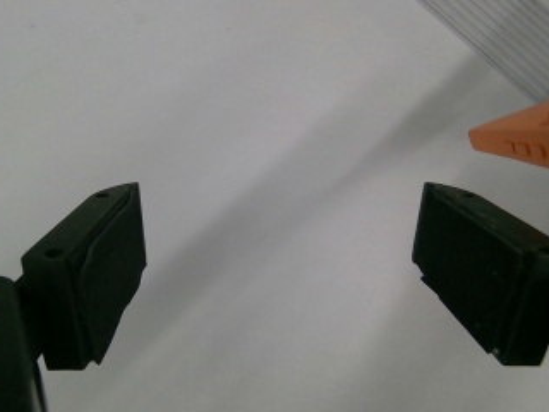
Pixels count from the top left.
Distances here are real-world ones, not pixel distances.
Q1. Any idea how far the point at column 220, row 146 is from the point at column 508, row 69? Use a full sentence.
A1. Taking depth into account, the point at column 220, row 146 and the point at column 508, row 69 are 240mm apart.

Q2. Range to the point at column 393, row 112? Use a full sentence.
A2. Measured from the camera, the point at column 393, row 112 is 260mm away.

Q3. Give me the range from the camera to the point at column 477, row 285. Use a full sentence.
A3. Measured from the camera, the point at column 477, row 285 is 82mm away.

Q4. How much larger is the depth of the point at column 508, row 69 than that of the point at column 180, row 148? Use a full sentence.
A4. The depth of the point at column 508, row 69 minus the depth of the point at column 180, row 148 comes out to 83mm.

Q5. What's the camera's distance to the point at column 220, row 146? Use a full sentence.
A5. The point at column 220, row 146 appears at a camera distance of 222mm.

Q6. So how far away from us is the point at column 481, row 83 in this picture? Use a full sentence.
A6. Looking through the camera, the point at column 481, row 83 is about 289mm away.

